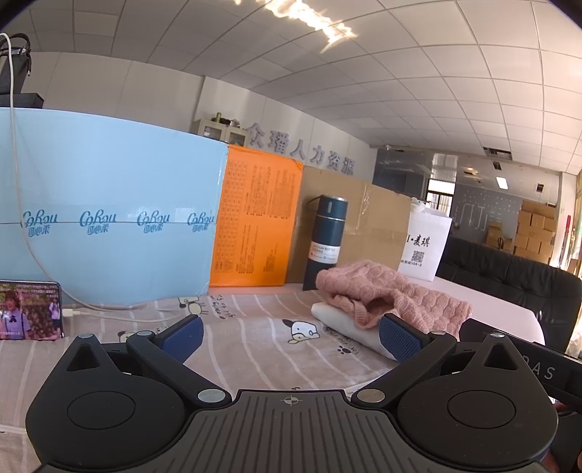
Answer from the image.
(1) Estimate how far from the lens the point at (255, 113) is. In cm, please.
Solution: Depth: 405.3 cm.
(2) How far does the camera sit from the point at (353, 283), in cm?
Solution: 41.6 cm from the camera.
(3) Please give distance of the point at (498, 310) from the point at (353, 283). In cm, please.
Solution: Just about 64.4 cm.
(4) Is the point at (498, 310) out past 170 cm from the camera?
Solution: No.
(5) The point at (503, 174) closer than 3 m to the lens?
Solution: No.
